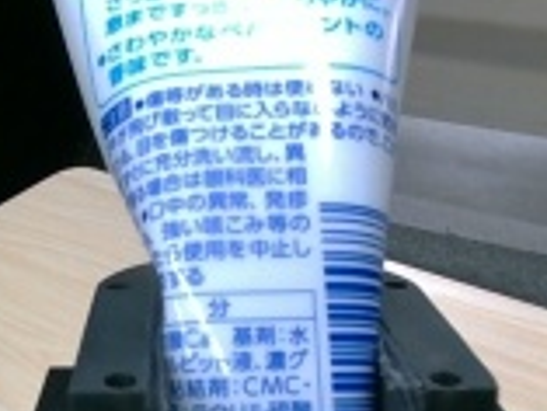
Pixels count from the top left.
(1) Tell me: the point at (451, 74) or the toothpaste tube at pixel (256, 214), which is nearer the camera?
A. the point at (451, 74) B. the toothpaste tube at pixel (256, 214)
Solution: B
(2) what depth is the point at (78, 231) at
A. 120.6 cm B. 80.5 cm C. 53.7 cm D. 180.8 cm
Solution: C
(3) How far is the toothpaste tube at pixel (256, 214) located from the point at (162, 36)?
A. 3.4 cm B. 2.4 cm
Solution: B
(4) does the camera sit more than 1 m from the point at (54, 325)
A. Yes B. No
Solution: B
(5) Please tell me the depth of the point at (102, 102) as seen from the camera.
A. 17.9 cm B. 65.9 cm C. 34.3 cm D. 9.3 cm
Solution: D
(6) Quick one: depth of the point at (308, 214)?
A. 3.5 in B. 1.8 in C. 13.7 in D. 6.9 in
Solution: A
